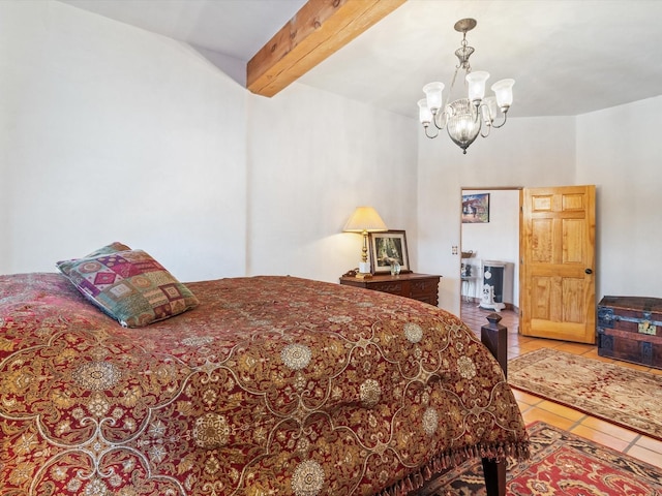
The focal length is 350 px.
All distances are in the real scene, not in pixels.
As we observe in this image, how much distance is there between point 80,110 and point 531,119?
4.97 meters

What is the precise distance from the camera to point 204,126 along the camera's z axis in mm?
3053

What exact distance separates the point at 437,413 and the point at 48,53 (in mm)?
3264

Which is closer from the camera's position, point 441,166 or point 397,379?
point 397,379

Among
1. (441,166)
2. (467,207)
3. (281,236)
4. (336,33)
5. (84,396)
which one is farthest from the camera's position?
(467,207)

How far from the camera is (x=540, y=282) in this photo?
4.62 metres

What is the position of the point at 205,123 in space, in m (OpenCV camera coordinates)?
(-1.10, -1.09, 3.06)

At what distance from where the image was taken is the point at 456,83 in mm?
3633

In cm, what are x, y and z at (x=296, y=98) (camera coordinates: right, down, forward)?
(-36, -157, 367)

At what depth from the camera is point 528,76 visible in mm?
3494

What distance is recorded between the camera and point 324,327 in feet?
3.82

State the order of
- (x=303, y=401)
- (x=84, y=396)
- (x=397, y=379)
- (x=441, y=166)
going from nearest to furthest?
(x=84, y=396), (x=303, y=401), (x=397, y=379), (x=441, y=166)

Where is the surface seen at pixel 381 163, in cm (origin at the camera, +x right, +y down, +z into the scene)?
(63, -106, 439)

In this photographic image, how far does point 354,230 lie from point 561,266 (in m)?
2.81

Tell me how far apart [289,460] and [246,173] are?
278 centimetres

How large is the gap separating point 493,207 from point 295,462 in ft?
22.5

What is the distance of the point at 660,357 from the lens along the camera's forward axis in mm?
3459

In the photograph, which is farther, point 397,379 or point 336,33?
point 336,33

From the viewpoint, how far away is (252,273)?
339 centimetres

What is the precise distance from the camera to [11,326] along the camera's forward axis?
803 mm

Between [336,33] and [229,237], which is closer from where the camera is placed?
[336,33]

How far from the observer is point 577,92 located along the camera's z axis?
12.7 ft

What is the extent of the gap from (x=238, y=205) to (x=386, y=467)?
2612 mm
